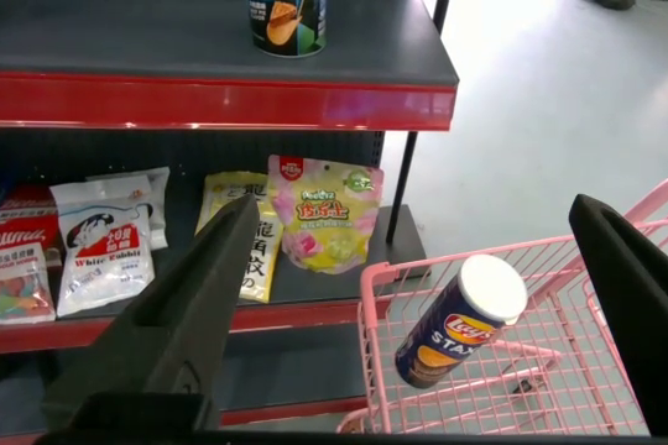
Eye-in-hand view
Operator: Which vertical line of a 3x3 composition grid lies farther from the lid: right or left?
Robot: left
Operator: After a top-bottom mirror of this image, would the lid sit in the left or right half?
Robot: right
